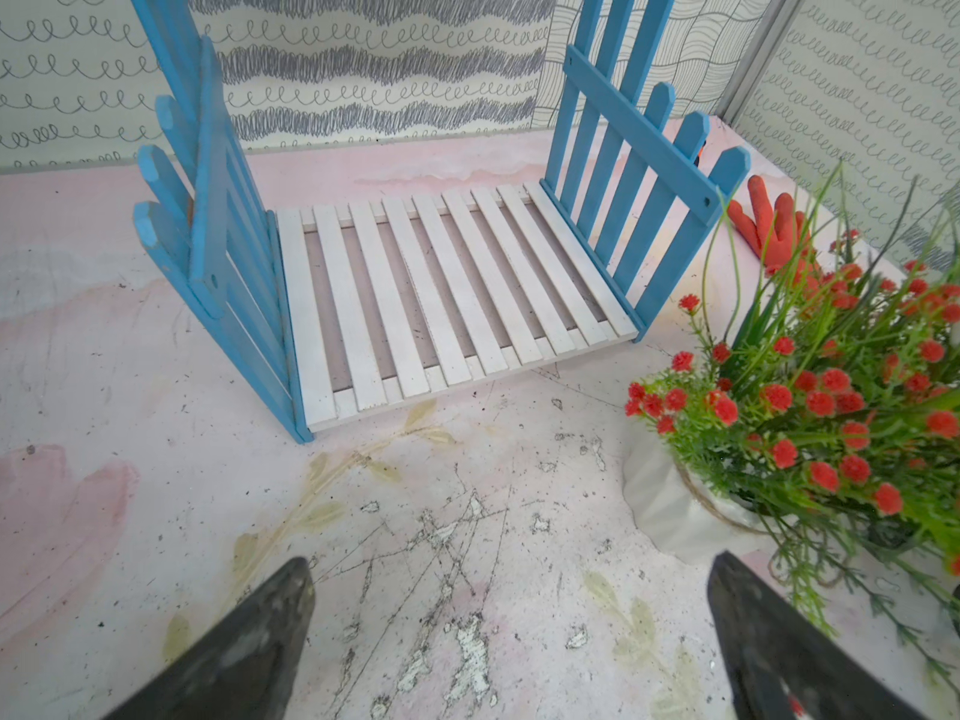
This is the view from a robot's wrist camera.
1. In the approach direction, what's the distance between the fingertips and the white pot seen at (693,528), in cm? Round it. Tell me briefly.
About 11 centimetres, forward only.
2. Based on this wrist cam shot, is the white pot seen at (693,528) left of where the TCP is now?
No.
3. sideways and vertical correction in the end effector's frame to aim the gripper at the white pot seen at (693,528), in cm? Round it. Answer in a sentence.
Shift 11 centimetres right and 11 centimetres down.
